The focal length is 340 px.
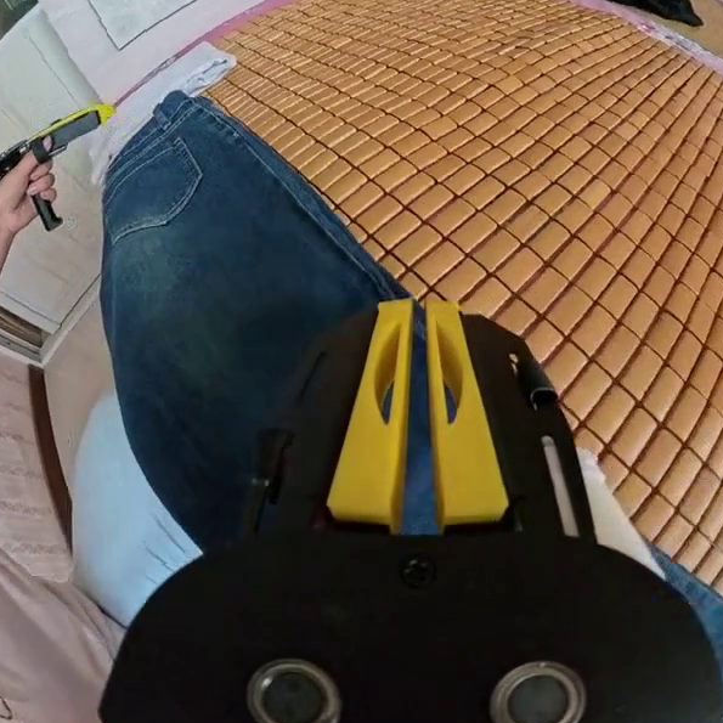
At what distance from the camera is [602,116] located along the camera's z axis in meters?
0.271

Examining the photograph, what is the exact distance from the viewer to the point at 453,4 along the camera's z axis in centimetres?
41.8

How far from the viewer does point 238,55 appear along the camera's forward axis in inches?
20.20

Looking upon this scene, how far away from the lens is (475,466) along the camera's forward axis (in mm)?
68

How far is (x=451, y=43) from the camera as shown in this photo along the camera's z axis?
365 mm

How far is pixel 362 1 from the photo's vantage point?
493 millimetres

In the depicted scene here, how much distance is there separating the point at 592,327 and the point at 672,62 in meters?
0.593

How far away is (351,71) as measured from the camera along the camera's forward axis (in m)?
0.391

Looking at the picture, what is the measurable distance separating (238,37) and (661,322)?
0.994 meters

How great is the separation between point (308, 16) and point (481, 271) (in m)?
0.776

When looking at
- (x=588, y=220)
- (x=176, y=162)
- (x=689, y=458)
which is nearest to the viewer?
(x=689, y=458)

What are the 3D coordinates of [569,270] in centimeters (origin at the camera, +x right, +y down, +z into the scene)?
(17.1, -7.3, 24.0)

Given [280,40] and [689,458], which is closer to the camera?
[689,458]

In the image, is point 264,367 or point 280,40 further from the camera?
point 280,40

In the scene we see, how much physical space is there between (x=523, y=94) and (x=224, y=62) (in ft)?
1.785

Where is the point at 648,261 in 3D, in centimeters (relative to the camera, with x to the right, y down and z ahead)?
(25.4, -8.2, 22.4)

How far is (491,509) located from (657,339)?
0.262 metres

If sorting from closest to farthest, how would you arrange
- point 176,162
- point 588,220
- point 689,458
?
point 689,458 < point 588,220 < point 176,162

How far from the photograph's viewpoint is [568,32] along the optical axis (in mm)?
322

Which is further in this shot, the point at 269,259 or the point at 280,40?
the point at 280,40

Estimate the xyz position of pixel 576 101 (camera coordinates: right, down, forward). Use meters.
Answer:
(0.259, -0.320, 0.284)

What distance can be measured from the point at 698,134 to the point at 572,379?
1.354 ft

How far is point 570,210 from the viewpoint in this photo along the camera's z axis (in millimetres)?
253
